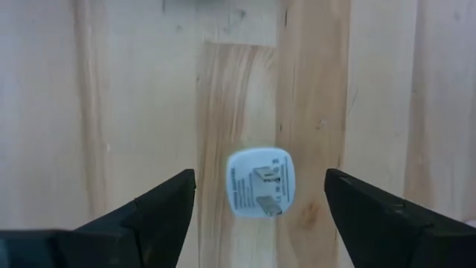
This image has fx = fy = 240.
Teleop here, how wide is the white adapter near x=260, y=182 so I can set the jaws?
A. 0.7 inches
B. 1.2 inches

B. 1.2 inches

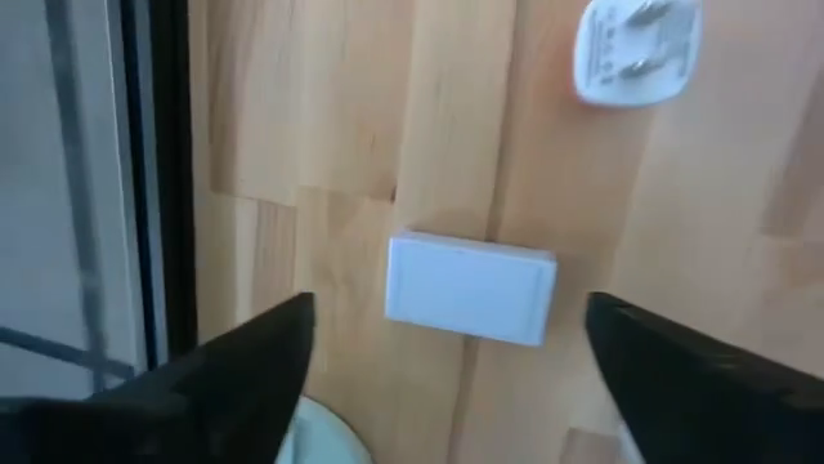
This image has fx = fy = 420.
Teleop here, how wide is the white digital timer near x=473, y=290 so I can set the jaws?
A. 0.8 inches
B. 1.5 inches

B. 1.5 inches

